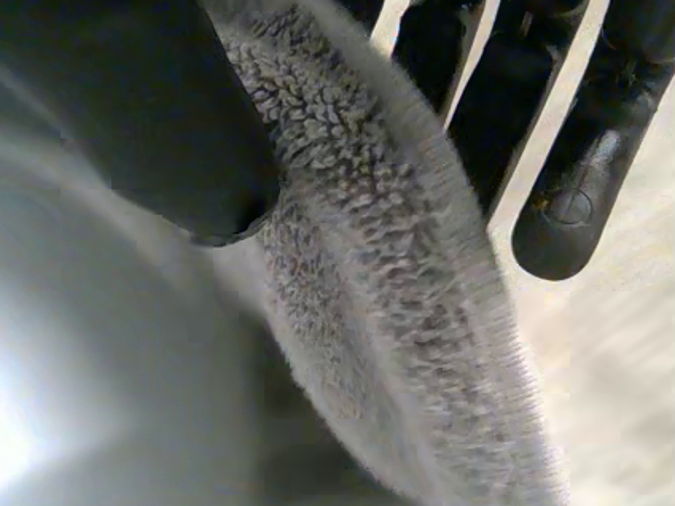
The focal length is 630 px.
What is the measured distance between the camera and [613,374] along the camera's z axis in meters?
0.571

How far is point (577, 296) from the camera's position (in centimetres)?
58.2

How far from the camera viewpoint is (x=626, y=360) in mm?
566

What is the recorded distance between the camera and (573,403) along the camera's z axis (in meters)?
0.586

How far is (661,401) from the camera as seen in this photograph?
1.821ft

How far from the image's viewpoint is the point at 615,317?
569mm
